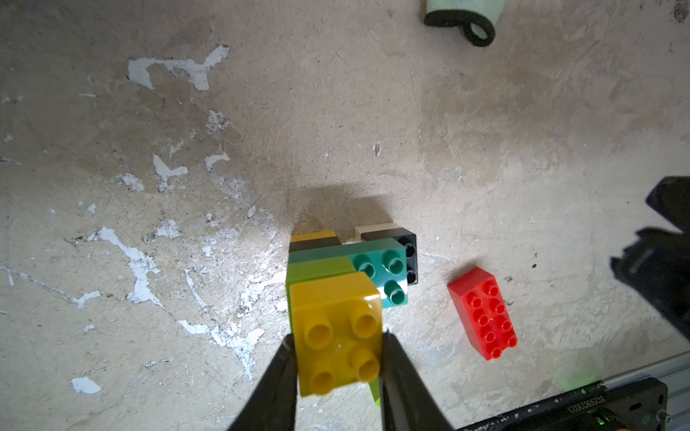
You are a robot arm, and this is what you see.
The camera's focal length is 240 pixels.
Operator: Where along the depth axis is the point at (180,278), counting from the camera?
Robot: approximately 168 millimetres
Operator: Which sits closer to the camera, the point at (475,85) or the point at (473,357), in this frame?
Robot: the point at (475,85)
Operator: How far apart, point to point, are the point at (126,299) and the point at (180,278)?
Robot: approximately 36 millimetres
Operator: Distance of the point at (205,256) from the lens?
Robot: approximately 168 millimetres
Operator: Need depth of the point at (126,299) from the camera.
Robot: approximately 163 millimetres
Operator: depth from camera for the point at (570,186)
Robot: approximately 216 millimetres
